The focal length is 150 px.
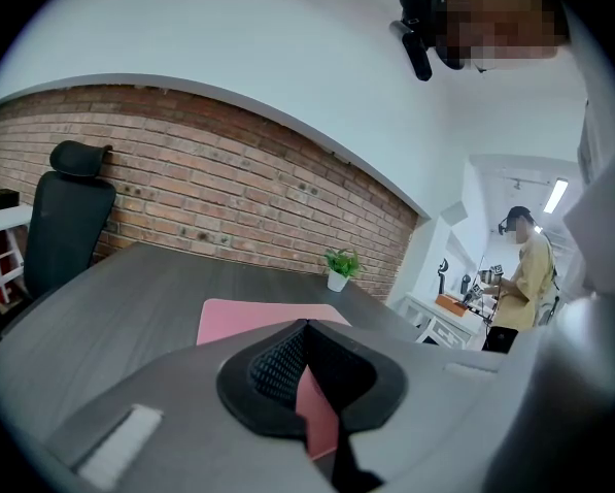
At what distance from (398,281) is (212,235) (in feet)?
4.887

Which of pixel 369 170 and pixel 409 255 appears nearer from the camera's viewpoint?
pixel 369 170

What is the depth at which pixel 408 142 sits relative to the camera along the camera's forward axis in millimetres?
799

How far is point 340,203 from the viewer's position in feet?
2.869

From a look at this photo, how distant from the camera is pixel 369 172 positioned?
2.666ft

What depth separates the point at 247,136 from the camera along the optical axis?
1.919 ft

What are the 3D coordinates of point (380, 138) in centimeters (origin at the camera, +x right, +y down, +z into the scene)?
(40.2, -59.1, 70.7)

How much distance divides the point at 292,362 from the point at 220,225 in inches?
27.39

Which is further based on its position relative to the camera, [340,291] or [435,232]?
[435,232]

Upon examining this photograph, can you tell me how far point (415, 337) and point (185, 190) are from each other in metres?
1.133

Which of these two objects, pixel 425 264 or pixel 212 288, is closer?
pixel 212 288

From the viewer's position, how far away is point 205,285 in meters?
0.436

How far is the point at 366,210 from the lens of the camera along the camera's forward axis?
3.184 ft

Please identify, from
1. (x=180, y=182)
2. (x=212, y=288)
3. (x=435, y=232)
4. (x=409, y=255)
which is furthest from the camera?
(x=409, y=255)

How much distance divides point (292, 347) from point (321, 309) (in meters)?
0.490

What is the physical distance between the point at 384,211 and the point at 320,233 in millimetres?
546

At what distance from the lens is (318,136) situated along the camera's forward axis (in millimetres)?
618

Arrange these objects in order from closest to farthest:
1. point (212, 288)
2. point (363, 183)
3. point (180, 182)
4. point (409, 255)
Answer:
point (212, 288) → point (180, 182) → point (363, 183) → point (409, 255)

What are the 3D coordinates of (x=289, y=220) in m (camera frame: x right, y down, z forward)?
(-0.088, -0.133, 0.774)

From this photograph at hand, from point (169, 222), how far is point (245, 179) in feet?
1.279

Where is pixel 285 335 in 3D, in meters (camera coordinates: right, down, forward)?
(-0.013, 0.053, 0.084)

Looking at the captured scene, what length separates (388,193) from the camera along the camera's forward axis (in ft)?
3.348

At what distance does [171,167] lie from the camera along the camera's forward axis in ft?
1.601
